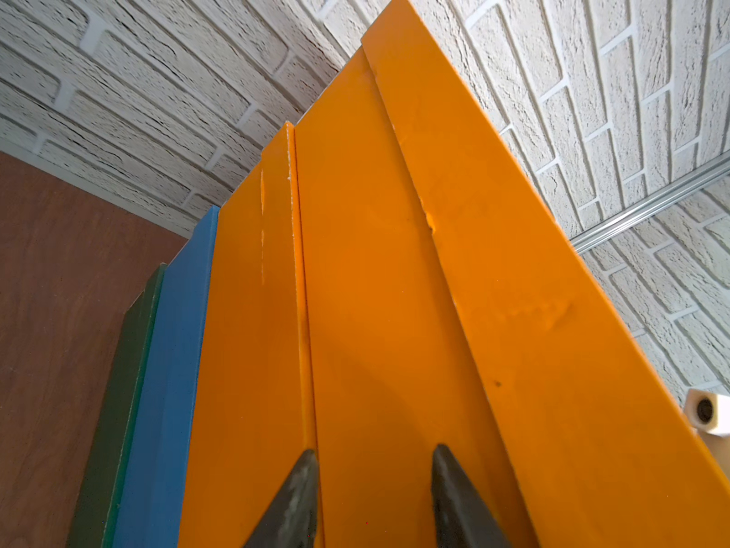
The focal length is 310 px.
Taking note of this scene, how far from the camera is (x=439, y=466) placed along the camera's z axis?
82mm

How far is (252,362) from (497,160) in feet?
0.523

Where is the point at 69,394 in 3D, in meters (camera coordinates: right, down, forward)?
(-0.326, 0.125, 0.353)

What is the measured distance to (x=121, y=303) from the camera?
1.427 feet

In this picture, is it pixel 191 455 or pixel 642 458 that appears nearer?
pixel 642 458

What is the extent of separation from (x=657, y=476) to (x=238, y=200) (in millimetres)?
302

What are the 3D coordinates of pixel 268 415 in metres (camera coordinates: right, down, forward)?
(-0.048, 0.067, 0.156)

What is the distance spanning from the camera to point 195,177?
1.751 feet

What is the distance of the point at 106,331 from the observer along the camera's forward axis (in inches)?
16.01

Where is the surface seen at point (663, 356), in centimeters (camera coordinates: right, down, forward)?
(61.5, 15.8, 59.7)

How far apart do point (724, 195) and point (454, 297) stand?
0.913 m

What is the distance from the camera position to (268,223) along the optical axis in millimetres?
227

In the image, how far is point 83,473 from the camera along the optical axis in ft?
1.084

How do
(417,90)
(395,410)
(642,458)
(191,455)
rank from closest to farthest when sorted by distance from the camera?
1. (642,458)
2. (395,410)
3. (417,90)
4. (191,455)

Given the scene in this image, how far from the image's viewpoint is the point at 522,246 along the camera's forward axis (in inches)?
3.61

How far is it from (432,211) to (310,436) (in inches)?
4.07

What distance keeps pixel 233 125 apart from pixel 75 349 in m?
0.343

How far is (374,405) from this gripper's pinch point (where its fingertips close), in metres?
0.022

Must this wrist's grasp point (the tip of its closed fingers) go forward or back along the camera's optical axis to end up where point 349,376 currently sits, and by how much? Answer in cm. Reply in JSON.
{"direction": "forward", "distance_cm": 3.5}

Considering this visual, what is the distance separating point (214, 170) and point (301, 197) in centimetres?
39.9

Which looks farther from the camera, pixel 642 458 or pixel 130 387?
pixel 130 387

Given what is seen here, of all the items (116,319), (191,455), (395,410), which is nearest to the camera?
(395,410)

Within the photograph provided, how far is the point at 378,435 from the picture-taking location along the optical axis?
0.111 metres

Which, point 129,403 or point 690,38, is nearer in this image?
point 129,403

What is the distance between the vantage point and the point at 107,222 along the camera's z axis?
47.4 centimetres

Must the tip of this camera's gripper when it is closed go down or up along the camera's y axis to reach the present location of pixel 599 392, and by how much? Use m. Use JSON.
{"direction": "up", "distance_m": 0.026}

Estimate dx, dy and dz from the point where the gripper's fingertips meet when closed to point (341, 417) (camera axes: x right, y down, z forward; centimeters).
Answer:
(-1.4, 0.3, 3.1)
